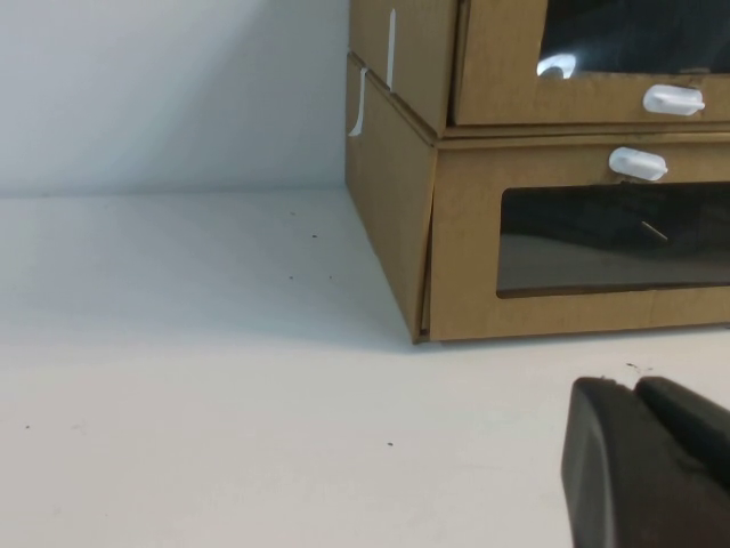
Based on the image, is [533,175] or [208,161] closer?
[533,175]

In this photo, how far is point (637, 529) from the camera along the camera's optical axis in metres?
0.073

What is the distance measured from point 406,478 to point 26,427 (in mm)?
222

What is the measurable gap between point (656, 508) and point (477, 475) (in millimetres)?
308

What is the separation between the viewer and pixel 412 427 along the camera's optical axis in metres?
0.409

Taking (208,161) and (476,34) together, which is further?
(208,161)

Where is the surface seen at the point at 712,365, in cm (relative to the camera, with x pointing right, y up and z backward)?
(22.9, -5.6, -46.6)

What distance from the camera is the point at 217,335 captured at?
0.496 meters

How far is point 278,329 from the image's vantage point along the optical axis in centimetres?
50.4

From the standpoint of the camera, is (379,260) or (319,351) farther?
(379,260)

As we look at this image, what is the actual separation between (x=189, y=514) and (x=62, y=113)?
0.479 metres

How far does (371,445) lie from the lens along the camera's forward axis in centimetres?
39.4

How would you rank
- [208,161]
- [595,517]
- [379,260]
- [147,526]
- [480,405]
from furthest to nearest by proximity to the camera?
[208,161]
[379,260]
[480,405]
[147,526]
[595,517]

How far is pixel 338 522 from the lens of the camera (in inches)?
13.58

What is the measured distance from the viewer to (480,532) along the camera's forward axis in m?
0.340

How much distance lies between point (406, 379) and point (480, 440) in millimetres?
71

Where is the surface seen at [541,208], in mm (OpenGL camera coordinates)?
(114, 48, -458)

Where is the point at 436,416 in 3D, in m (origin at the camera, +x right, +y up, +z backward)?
(0.042, -0.082, -0.419)

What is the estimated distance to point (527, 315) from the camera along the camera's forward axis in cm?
48.3

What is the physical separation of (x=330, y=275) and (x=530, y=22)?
27.0 cm

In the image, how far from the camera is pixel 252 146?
727 millimetres

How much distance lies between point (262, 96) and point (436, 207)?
34.0cm

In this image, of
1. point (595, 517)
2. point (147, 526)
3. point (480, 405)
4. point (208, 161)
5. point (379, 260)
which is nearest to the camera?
point (595, 517)
